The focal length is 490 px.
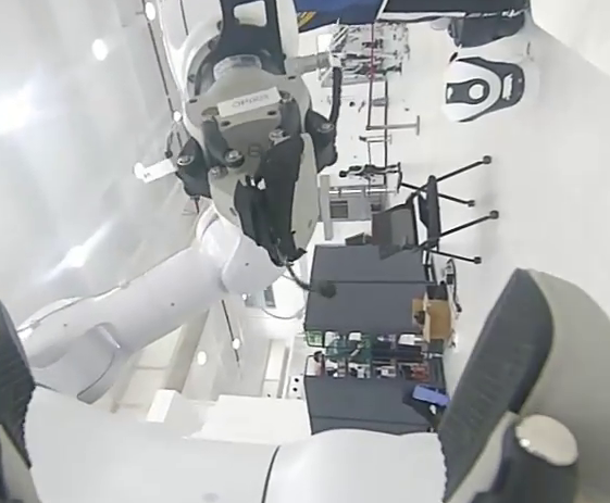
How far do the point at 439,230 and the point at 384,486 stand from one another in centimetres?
365.8

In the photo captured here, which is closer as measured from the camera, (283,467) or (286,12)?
(286,12)

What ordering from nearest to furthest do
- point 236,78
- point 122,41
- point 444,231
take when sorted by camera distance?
1. point 236,78
2. point 444,231
3. point 122,41

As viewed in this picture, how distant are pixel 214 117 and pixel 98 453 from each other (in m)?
0.304

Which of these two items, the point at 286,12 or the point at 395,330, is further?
the point at 395,330

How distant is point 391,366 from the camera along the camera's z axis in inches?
184.09

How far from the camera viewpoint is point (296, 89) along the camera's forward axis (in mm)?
276

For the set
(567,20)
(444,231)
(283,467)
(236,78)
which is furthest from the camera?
(444,231)

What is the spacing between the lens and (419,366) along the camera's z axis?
4670 mm

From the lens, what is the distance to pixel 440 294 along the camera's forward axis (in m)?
4.601

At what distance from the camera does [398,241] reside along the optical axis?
161.15 inches

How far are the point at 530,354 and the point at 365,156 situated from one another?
559.4cm

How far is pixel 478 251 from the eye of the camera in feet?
12.807

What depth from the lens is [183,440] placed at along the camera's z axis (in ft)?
1.341

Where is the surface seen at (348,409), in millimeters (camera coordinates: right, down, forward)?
(382, 1536, 4704)

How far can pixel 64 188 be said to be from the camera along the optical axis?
15.590 feet

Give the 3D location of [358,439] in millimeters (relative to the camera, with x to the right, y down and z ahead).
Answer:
(39, 149, 384)

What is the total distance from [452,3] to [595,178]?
1.150m

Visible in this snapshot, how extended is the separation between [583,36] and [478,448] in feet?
1.545

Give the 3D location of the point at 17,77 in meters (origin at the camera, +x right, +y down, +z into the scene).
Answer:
(-2.666, -1.599, 4.196)

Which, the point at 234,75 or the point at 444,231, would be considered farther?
the point at 444,231

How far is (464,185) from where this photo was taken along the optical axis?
4.063m

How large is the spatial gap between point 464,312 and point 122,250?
378.1cm
